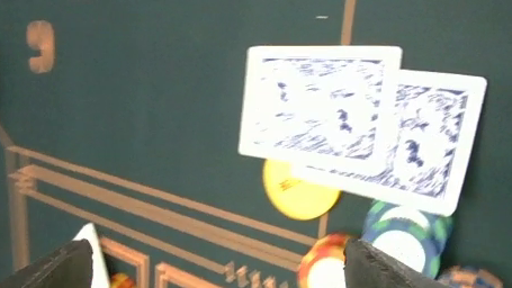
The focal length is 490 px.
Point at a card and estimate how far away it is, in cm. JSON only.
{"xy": [317, 88], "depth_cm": 26.5}
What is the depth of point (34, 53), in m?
0.43
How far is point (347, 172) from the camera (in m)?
0.26
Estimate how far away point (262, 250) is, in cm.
31.3
